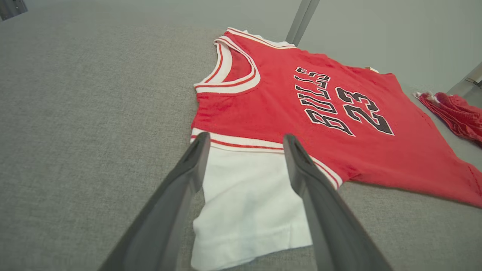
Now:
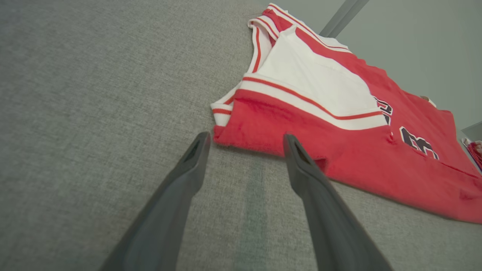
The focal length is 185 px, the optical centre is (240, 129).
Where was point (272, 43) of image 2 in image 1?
[231, 51]
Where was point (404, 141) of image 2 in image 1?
[338, 96]
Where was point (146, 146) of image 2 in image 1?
[161, 107]
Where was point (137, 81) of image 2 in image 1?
[151, 80]
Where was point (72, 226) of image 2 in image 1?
[132, 139]
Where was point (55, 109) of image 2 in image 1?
[114, 96]
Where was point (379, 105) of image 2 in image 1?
[317, 77]
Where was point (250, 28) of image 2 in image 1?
[215, 45]
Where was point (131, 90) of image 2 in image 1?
[149, 84]
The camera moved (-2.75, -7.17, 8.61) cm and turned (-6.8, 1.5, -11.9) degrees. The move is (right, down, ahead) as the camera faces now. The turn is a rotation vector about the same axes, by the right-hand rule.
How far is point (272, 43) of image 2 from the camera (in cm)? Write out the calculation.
Same point in image 1: (231, 51)
Lens distortion: small
Without the rotation = (231, 51) rotated by (6.8, -1.5, 11.9) degrees = (245, 23)
Disparity in x = 245 - 272 = -27 px
Pixels from centre = 245 - 240 = 5 px
Depth = (focal length · move right - pixels from centre · move ahead) / disparity = (185 · (-2.75) - 5 · 8.61) / (-27) = (-508.75 - 43.05) / (-27) = -551.8 / (-27) = 20.4 cm
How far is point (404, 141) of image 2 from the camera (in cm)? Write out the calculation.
Same point in image 1: (338, 96)
Lens distortion: too large to triangulate
Depth ≈ 20.7 cm
